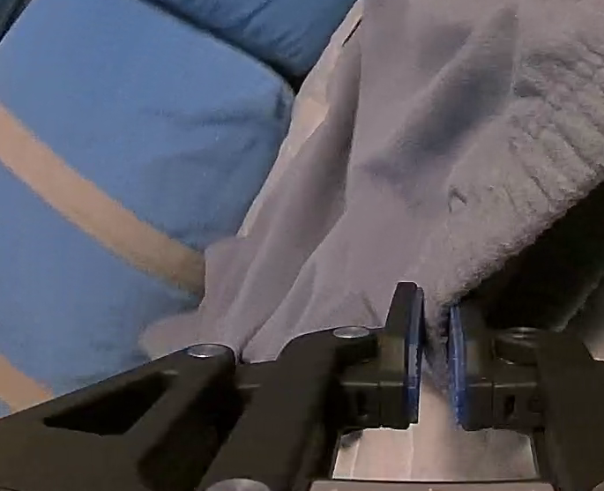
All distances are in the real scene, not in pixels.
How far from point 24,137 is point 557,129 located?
57.3 centimetres

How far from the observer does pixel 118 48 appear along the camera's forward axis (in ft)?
1.917

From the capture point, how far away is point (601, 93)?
128mm

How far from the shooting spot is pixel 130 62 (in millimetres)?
581

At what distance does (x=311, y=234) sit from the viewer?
0.328 m

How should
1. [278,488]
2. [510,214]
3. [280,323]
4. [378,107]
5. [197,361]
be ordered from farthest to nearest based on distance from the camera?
1. [280,323]
2. [378,107]
3. [510,214]
4. [197,361]
5. [278,488]

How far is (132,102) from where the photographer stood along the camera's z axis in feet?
1.897

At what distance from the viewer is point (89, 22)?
593mm

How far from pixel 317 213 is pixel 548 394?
0.249 m

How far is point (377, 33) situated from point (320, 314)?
0.418 ft

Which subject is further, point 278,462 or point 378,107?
point 378,107

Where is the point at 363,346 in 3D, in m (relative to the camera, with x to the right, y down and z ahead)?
(0.010, 0.017, 0.107)

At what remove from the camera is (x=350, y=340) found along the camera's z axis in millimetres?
106

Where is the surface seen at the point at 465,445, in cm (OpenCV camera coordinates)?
(4.9, 6.5, 19.7)

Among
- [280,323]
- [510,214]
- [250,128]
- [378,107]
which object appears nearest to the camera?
[510,214]

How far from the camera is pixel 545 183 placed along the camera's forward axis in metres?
0.132

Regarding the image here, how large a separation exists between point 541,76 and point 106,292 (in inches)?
20.81

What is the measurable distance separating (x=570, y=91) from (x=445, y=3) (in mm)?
106

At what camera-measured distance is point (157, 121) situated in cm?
57.5

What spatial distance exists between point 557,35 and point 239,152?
17.81 inches

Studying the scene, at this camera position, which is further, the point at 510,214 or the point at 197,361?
the point at 510,214

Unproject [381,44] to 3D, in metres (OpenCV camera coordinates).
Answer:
(0.034, -0.088, 0.276)

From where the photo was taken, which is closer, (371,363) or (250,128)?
(371,363)
